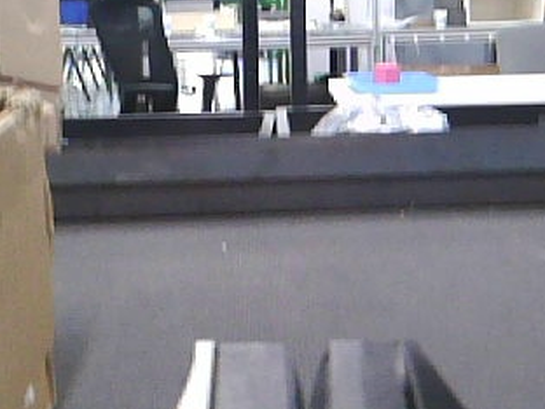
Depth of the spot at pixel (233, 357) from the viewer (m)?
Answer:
about 0.107 m
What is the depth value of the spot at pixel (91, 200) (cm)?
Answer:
about 101.0 cm
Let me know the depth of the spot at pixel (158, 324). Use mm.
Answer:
about 687 mm
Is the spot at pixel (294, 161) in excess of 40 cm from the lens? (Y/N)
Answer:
Y
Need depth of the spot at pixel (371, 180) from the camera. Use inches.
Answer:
about 40.5 in
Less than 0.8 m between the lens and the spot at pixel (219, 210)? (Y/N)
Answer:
N
